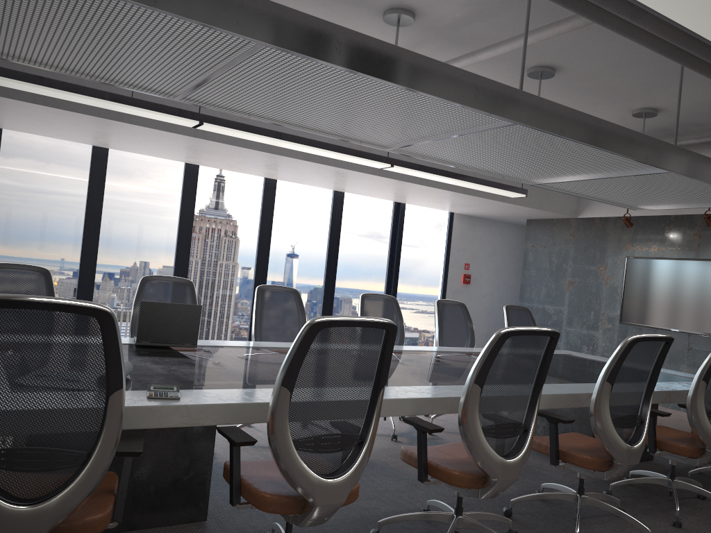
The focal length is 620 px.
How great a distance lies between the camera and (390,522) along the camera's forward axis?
3.07m

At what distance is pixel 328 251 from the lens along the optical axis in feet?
30.7

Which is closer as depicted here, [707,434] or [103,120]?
[707,434]

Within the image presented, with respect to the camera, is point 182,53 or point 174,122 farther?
point 174,122

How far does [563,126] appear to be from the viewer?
3.81m

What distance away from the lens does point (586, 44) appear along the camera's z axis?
4.95 meters

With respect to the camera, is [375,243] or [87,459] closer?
[87,459]

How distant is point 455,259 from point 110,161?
5.75m

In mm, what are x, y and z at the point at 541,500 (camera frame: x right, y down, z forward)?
(1189, 1495, 3940)

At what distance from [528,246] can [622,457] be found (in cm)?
723

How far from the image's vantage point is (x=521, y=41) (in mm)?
4495

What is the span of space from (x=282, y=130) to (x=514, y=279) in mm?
6248

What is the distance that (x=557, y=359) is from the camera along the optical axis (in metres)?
5.52

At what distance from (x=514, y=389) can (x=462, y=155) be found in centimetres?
231

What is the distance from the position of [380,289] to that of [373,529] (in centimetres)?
692

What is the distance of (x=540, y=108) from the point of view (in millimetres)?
3693

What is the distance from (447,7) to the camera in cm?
456

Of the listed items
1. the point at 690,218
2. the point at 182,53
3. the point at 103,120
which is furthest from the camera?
the point at 690,218

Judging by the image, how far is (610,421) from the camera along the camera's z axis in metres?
3.26

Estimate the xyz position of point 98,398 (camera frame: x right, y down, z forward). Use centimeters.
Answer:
(-81, 42, 194)

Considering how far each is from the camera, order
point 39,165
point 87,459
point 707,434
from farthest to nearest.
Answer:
point 39,165 > point 707,434 > point 87,459

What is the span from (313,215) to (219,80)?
19.1 feet

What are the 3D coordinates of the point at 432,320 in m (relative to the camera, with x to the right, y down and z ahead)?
(1.32, 0.93, 10.48)
